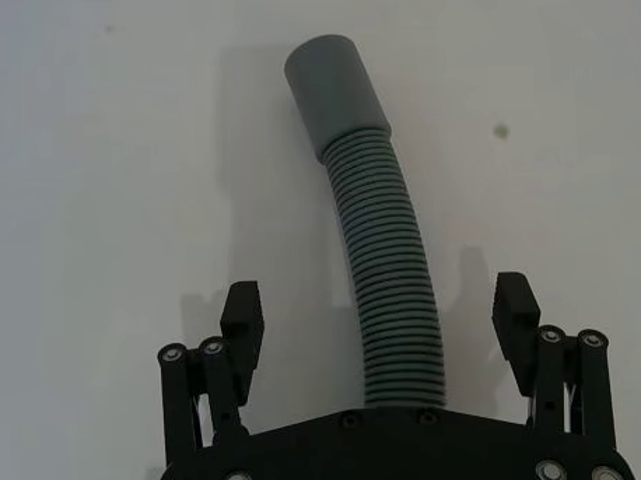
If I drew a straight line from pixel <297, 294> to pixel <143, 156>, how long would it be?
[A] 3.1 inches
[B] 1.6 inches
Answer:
[A] 3.1 inches
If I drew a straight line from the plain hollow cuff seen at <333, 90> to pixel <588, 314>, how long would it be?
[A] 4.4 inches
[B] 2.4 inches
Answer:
[A] 4.4 inches
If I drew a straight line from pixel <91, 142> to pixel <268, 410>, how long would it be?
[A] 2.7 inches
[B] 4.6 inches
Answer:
[B] 4.6 inches
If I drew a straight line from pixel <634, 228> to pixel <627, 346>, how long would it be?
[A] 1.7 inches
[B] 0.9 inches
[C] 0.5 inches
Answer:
[A] 1.7 inches
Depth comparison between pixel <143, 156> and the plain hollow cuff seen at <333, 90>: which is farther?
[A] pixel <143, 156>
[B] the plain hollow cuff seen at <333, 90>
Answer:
[A] pixel <143, 156>
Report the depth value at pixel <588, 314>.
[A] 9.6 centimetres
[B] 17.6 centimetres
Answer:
[B] 17.6 centimetres
